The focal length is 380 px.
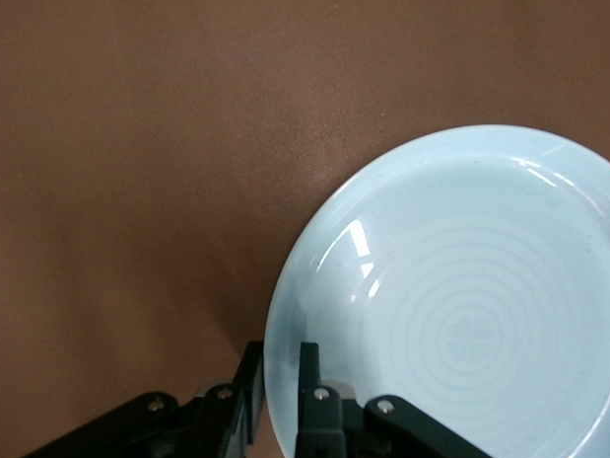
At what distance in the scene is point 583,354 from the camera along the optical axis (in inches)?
6.29

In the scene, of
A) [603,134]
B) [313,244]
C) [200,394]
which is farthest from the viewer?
[603,134]

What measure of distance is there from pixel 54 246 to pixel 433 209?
0.15 m

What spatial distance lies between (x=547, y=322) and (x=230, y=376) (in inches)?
5.39

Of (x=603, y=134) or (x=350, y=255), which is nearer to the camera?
(x=350, y=255)

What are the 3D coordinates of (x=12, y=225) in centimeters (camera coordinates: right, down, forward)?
(-11.7, -0.1, 15.3)

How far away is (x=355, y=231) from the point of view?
15.1 cm

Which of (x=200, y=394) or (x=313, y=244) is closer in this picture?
(x=200, y=394)

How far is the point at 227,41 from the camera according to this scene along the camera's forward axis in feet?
0.51

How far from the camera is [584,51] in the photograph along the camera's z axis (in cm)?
17.1

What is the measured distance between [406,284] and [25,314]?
0.509 ft

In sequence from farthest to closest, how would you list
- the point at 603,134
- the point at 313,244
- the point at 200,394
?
the point at 603,134, the point at 313,244, the point at 200,394

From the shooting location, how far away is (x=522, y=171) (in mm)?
148

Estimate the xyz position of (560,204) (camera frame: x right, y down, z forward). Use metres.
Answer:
(0.103, -0.010, 0.151)

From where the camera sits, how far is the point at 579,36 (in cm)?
17.0

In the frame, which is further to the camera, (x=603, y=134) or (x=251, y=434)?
(x=603, y=134)

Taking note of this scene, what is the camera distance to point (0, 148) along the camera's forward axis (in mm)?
151

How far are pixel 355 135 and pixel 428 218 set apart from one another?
0.05 m

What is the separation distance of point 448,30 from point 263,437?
19.6 cm

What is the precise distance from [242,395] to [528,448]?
13.0 centimetres

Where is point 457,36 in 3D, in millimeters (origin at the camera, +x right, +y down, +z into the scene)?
(67, -85, 165)

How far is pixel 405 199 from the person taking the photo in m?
0.15

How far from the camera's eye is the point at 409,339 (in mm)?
157
